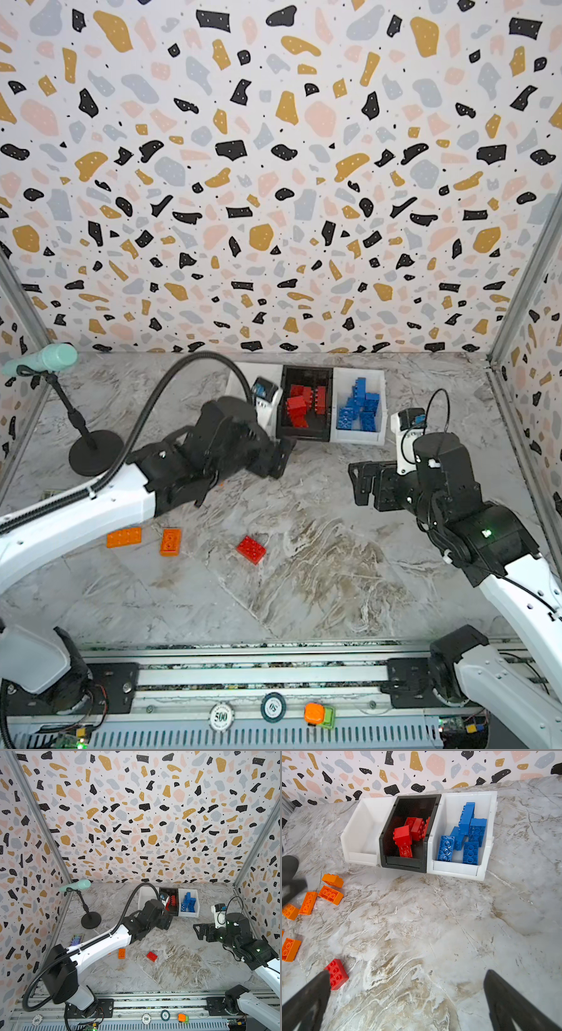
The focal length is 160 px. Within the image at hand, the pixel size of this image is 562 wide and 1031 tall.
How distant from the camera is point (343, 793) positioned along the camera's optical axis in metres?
0.605

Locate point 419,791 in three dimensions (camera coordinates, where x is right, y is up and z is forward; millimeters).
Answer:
(-11, 330, 553)

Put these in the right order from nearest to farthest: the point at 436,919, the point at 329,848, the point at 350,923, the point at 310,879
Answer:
the point at 436,919 → the point at 350,923 → the point at 310,879 → the point at 329,848

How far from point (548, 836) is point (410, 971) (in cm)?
40.4

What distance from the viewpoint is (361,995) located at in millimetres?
307

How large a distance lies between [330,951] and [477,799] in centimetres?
47.5

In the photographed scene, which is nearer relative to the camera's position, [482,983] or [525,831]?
[482,983]

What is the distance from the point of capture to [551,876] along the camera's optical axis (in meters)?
0.337

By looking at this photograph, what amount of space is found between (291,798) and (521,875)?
3.089 feet

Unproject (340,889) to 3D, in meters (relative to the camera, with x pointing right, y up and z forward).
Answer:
(-0.235, 0.005, 0.429)

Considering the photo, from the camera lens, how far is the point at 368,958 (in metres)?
0.336

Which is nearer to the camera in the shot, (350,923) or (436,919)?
(436,919)

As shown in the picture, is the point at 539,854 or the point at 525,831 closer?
the point at 539,854

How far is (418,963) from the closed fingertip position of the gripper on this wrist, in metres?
0.235

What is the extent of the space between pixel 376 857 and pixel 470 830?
0.228 m

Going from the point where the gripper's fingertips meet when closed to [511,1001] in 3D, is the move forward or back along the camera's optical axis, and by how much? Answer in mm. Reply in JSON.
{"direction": "back", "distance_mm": 20}

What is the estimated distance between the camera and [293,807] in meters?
0.696

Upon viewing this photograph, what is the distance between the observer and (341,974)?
1.026 feet

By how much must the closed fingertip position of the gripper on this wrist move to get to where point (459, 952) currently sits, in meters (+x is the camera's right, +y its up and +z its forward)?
(0.080, -0.061, 0.215)

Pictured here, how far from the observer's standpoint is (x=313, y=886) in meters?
0.453

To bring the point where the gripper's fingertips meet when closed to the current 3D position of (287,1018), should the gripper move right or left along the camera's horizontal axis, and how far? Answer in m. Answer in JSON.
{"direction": "left", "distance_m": 0.043}

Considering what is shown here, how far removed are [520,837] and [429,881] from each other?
9.04 inches

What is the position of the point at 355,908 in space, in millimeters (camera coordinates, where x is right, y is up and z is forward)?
(-174, -42, 393)

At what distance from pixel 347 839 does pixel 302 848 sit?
10.80 inches

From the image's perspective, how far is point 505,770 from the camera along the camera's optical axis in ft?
1.529

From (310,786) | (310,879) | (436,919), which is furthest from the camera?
(310,786)

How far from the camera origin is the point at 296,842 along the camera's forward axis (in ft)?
1.846
